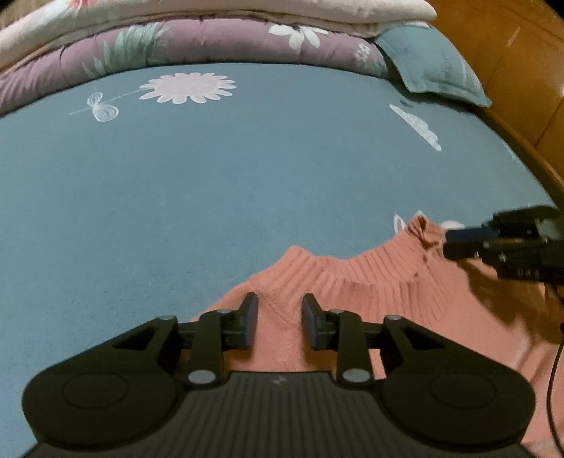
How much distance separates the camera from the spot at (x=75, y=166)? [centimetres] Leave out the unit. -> 19.7
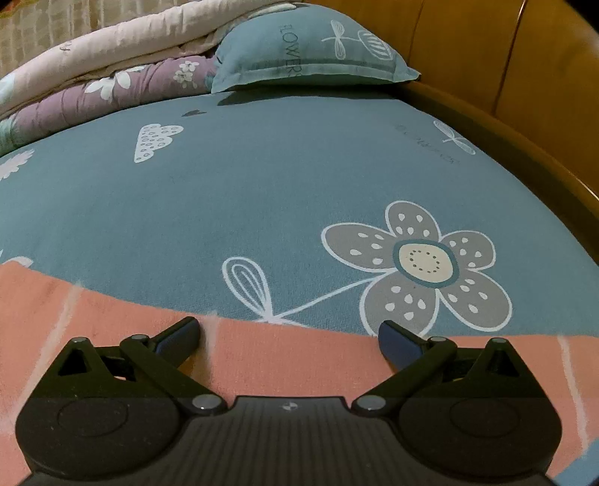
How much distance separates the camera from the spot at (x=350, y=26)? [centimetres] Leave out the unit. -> 43.4
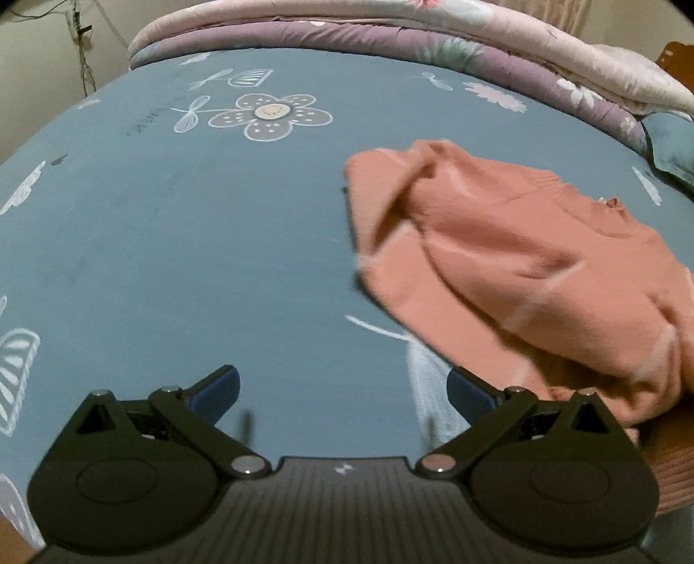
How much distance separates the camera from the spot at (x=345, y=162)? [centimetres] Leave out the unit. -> 32.3
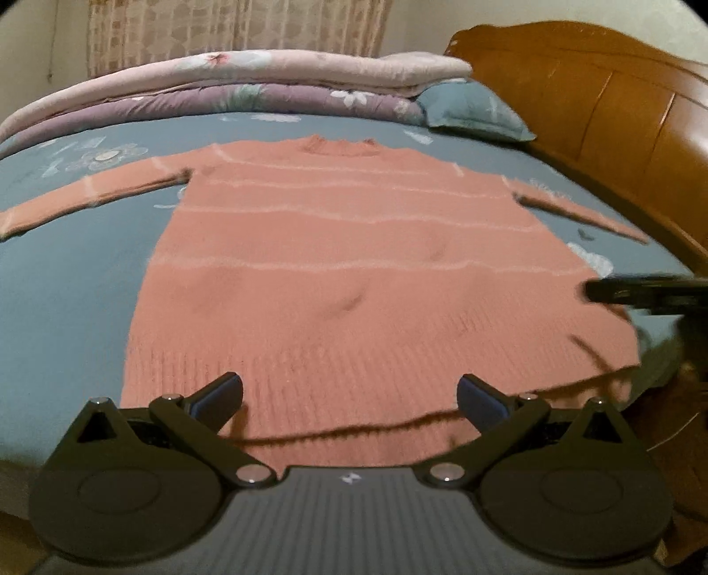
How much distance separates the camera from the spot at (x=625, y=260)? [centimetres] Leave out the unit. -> 41.1
